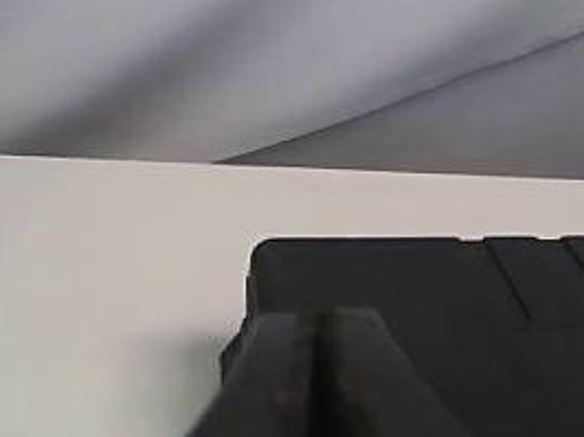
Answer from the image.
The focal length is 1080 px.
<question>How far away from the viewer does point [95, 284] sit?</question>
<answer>57.2 centimeters</answer>
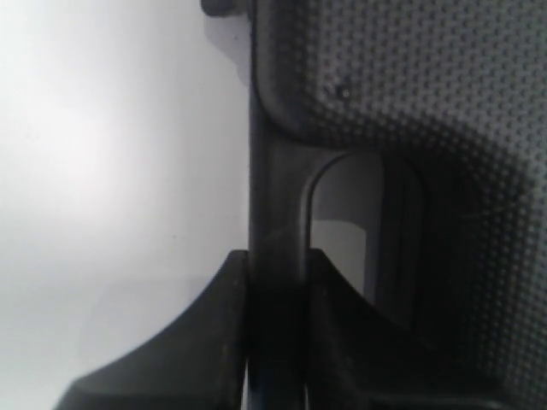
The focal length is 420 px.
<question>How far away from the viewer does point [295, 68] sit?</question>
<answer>8.0 centimeters</answer>
